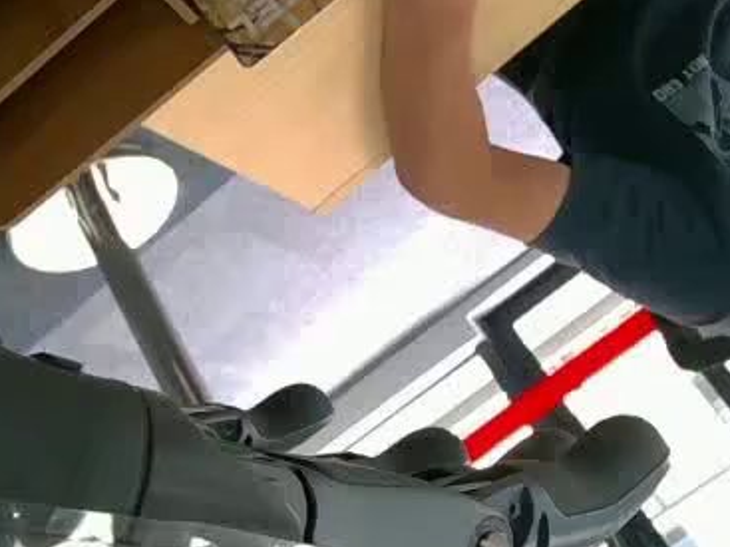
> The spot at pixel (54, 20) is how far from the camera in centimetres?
Somewhere near 25.4 cm.
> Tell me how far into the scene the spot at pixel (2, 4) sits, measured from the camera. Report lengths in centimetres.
Around 26.3 cm.
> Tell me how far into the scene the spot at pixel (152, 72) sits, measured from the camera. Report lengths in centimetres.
Estimated at 27.5 cm.
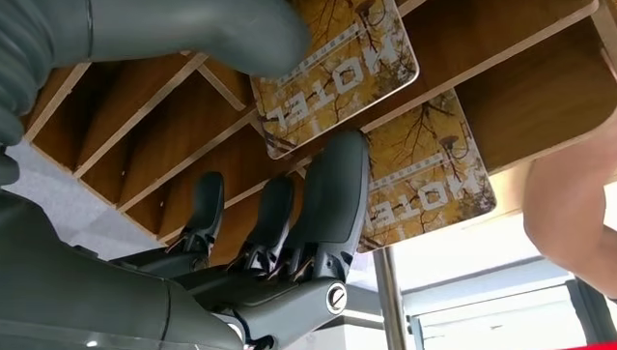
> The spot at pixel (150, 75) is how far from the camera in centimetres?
Somewhere near 15.7 cm.
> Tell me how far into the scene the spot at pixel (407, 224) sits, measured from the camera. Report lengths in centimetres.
Around 14.8 cm.
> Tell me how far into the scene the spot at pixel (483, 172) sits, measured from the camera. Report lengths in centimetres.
Estimated at 13.4 cm.
